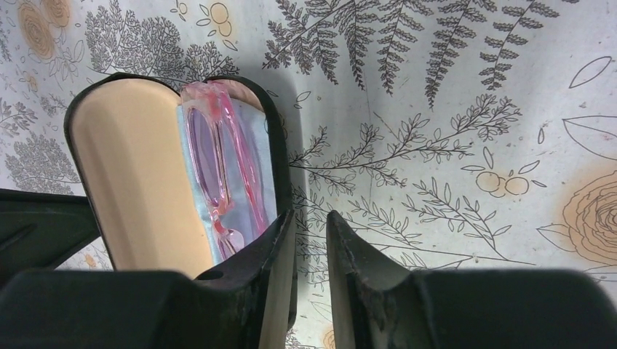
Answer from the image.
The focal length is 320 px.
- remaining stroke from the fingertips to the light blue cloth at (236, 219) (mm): 8
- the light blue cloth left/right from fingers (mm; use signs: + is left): 39
